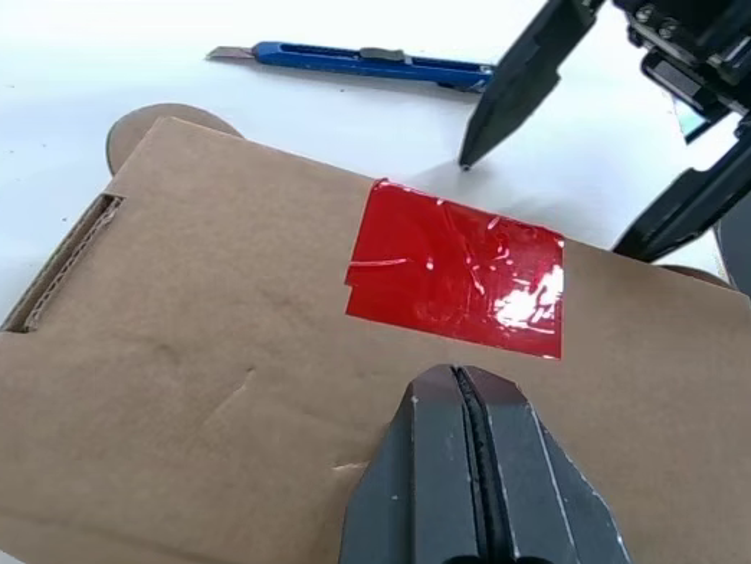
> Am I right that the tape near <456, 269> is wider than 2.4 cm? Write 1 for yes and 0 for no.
1
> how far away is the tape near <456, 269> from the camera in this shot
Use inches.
Roughly 5.1 in.
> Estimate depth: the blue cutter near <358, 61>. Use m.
That's 0.254 m.
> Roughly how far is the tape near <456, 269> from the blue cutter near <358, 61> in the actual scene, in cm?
Approximately 17.1 cm.
